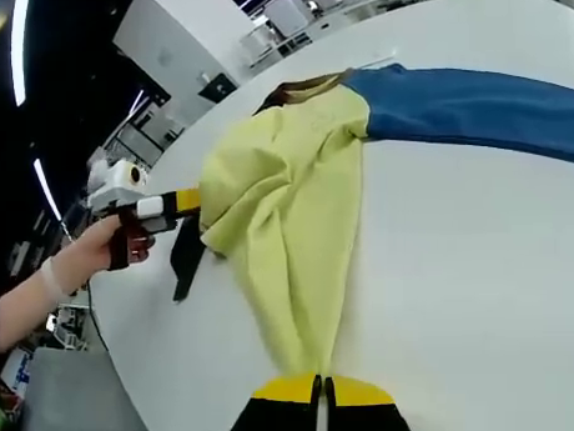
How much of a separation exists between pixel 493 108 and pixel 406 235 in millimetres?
138

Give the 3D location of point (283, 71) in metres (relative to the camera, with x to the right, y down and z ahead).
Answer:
(-0.022, -0.464, 0.758)

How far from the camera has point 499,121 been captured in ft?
0.454

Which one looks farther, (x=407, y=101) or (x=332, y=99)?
(x=332, y=99)

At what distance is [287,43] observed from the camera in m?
2.132

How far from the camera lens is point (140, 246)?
32.7cm

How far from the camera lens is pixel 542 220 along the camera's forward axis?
0.087 meters

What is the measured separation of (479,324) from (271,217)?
16.4 centimetres

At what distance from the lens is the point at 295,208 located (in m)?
0.211

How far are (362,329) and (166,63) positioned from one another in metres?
3.474

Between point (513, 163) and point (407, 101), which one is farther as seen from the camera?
point (407, 101)

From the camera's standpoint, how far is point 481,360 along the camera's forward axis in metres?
0.074

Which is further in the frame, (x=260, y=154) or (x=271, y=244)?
(x=260, y=154)

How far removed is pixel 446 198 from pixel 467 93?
12.9 centimetres

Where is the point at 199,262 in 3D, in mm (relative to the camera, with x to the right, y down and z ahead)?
(-101, 51, 284)

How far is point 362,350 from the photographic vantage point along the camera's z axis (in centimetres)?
11.3

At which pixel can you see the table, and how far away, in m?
(505, 294), 0.083 m

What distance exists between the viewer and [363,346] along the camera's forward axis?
0.373 ft

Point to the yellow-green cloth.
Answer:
(287, 219)
